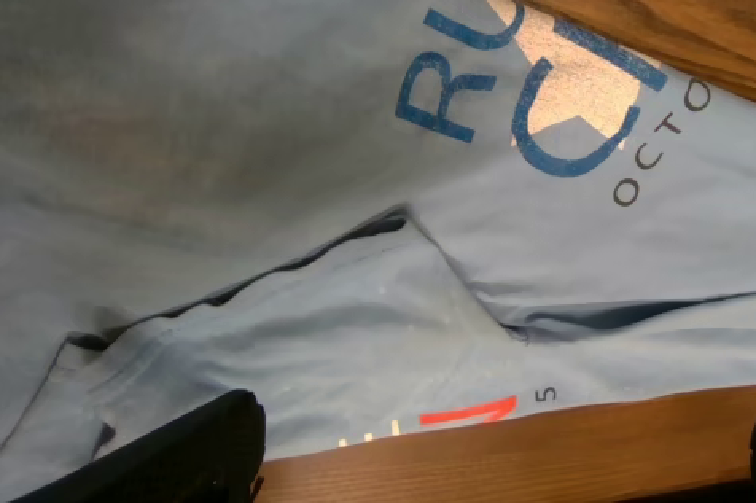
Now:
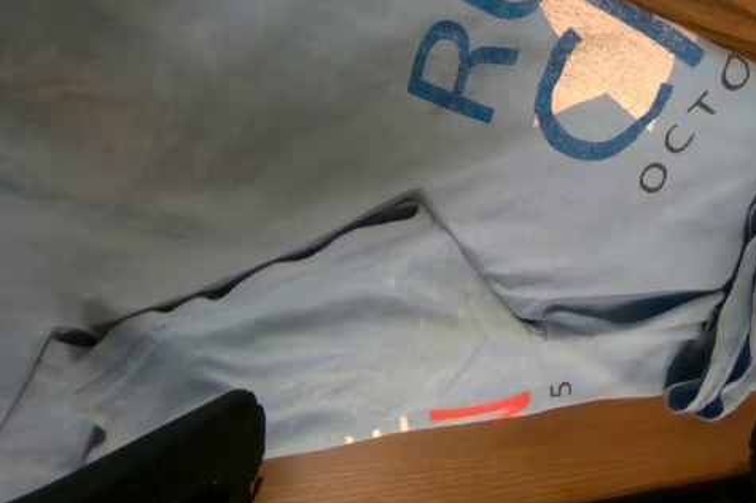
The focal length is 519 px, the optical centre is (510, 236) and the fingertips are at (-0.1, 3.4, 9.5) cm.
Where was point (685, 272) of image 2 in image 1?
[661, 282]
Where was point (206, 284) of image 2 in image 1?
[209, 291]
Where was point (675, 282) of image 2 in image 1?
[652, 291]
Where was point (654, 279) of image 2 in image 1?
[632, 288]
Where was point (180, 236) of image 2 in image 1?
[186, 246]
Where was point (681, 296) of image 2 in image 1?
[661, 306]
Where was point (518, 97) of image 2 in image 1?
[496, 120]
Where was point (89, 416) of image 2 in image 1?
[100, 414]
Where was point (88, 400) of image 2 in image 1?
[99, 398]
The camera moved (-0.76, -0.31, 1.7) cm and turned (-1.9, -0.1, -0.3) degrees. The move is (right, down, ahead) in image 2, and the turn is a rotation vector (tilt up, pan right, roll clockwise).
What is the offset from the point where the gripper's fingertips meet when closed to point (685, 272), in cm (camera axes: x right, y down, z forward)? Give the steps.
In image 1: (661, 282)
Lens distortion: small
With the camera's turn undone = (661, 282) rotated by (1.9, 0.1, 0.3) degrees = (661, 266)
Parallax in x = 661 - 685 = -24 px
Pixels from centre = 661 - 510 = 151 px
Depth = (focal length · move right - pixels from centre · move ahead) / parallax = (519 · (-0.76) - 151 · 1.7) / (-24) = (-394.44 - 256.7) / (-24) = -651.14 / (-24) = 27.1 cm
Right of the camera = (x - centre x) · depth / focal length = (685 - 510) · 27.1 / 519 = 9.1 cm
Down from the camera = (y - centre y) · depth / focal length = (272 - 236) · 27.1 / 519 = 1.9 cm
From the fingertips = (right, down, depth) - fingertips = (9.1, 1.9, 27.1) - (-0.1, 3.4, 9.5) = (9.2, -1.5, 17.6) cm
Between the fingers? no
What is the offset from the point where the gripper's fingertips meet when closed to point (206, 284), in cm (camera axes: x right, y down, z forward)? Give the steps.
In image 1: (209, 291)
Lens distortion: small
With the camera's turn undone = (209, 291) rotated by (1.9, 0.1, 0.3) degrees = (211, 272)
Parallax in y = 272 - 284 = -12 px
Pixels from centre = 272 - 236 = 36 px
Depth = (focal length · move down - pixels from centre · move ahead) / parallax = (519 · (-0.31) - 36 · 1.7) / (-12) = (-160.89 - 61.2) / (-12) = -222.09 / (-12) = 18.5 cm
Right of the camera ≈ -11.0 cm
Down from the camera ≈ 1.7 cm
From the fingertips = (right, down, depth) - fingertips = (-11.0, 1.7, 18.5) - (-0.1, 3.4, 9.5) = (-10.9, -1.7, 9.0) cm
Between the fingers? no
